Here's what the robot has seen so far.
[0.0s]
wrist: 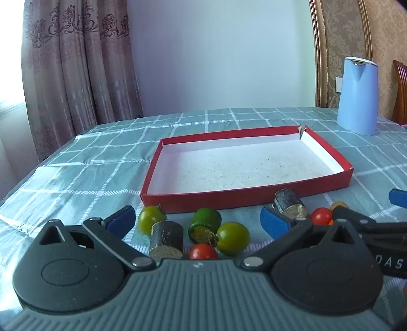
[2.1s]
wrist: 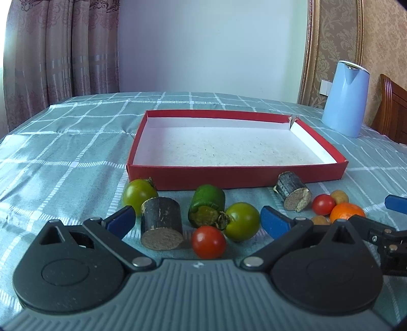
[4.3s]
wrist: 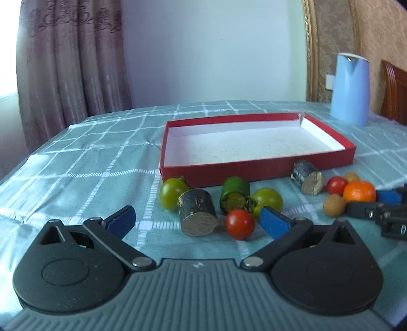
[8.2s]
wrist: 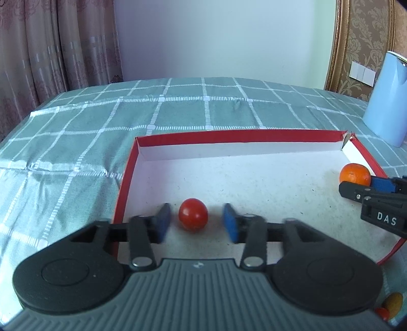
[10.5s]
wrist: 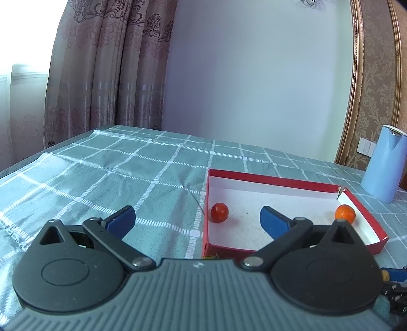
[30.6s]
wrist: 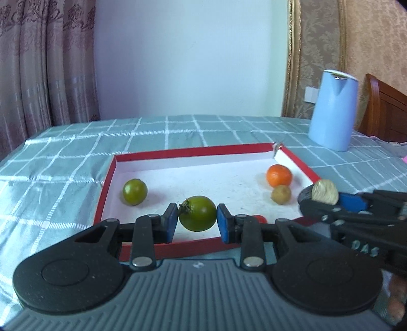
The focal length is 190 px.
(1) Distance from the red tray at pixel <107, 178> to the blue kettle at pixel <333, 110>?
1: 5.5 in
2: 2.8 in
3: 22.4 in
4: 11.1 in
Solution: 3
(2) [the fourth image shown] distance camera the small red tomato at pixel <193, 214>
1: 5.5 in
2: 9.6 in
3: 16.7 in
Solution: 1
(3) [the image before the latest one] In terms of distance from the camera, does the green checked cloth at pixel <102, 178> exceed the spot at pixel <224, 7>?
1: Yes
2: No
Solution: 2
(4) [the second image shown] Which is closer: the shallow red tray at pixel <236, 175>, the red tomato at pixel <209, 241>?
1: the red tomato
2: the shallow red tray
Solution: 1
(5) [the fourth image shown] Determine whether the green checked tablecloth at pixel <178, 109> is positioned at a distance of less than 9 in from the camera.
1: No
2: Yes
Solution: 1
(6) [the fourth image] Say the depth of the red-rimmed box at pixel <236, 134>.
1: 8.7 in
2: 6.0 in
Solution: 1
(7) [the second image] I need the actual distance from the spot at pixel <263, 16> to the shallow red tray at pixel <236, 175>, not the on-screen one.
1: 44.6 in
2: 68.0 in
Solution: 1
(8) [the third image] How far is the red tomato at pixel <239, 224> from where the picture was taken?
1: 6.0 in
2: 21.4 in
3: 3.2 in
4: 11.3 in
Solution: 1
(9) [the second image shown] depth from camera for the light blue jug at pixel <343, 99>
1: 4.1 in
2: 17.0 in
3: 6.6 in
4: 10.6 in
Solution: 2
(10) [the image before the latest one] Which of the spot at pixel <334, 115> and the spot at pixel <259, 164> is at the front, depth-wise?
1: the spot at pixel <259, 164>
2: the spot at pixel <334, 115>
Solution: 1
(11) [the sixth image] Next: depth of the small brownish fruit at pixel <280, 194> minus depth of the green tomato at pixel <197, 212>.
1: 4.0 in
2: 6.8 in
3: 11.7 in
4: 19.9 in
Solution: 1
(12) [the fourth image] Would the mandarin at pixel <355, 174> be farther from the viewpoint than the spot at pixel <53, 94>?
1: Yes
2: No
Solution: 2
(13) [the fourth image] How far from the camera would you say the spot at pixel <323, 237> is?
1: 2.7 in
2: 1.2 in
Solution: 1
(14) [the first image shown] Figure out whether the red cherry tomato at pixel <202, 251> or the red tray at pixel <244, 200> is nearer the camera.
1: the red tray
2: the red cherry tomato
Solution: 2
